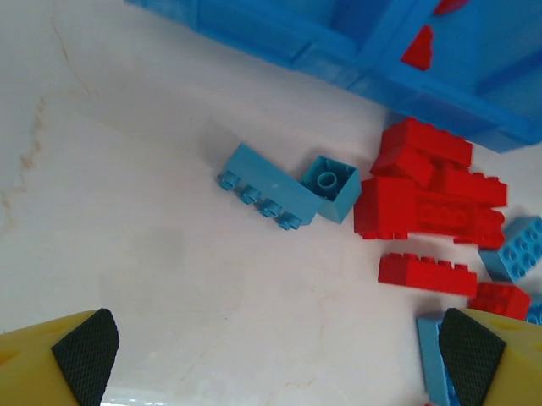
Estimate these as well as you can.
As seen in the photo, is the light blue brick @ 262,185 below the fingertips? No.
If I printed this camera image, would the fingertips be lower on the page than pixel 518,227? Yes.
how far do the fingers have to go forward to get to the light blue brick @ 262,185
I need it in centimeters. 11.6 cm.
